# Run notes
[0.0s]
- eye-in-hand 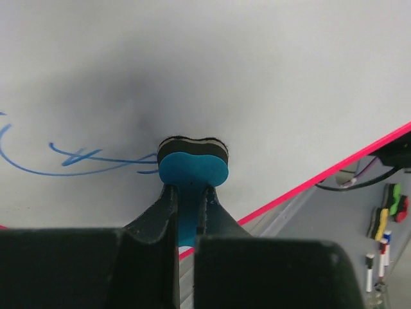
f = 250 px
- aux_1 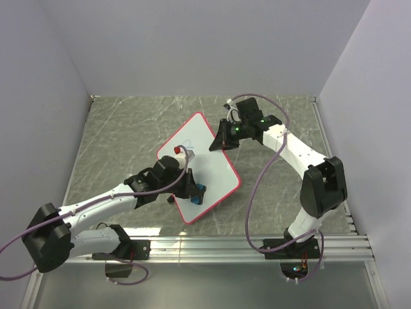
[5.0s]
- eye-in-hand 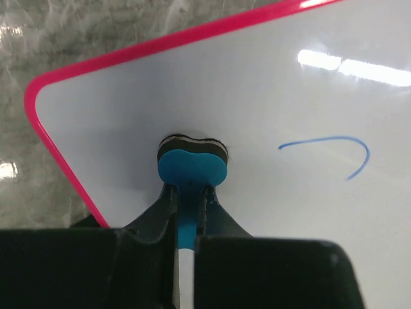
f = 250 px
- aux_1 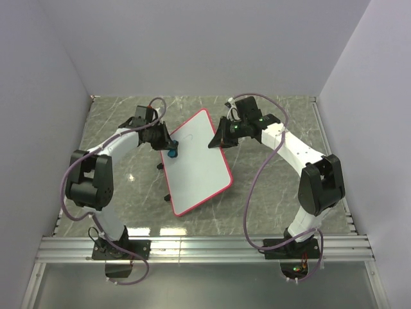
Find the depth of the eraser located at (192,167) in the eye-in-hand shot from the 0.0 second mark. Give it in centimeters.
12.4cm
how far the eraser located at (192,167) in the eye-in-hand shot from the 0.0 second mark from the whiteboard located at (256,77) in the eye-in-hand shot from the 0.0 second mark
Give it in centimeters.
5.2cm
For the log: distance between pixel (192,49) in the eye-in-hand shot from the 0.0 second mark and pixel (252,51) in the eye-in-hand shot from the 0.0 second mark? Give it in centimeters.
2.6cm
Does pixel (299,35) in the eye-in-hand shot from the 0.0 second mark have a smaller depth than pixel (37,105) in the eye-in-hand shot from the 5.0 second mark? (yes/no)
Yes
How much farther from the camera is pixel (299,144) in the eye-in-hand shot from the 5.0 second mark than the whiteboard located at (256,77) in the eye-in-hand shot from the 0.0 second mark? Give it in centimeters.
2.2cm
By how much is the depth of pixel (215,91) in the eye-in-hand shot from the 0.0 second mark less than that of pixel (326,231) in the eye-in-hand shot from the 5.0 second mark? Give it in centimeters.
5.3cm
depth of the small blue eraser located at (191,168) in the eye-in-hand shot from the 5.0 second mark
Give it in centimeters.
12.5cm
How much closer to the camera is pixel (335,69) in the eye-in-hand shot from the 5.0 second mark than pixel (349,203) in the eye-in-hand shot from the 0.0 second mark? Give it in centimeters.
38.9cm
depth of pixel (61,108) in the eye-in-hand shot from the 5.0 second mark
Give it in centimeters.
13.3cm
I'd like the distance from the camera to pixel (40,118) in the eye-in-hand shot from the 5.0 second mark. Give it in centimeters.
13.7cm
